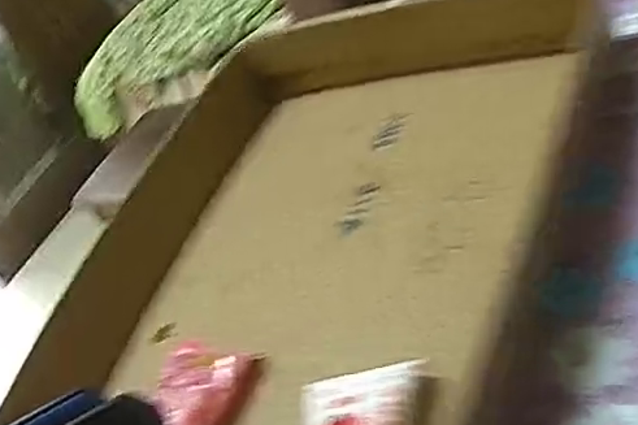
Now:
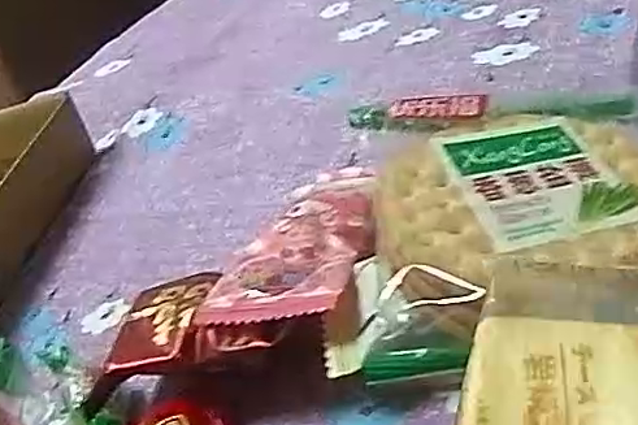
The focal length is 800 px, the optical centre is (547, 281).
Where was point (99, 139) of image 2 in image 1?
[620, 22]
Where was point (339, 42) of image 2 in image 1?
out of view
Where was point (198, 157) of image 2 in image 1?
out of view
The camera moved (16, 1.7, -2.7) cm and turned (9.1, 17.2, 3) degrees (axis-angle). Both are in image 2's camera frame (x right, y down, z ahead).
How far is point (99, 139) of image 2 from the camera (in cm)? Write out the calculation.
In image 1: (620, 22)
Lens distortion: too large to triangulate
Estimated depth ≈ 36.8 cm
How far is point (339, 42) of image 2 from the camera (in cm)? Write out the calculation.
In image 1: out of view, so can't triangulate
Estimated depth ≈ 38.1 cm
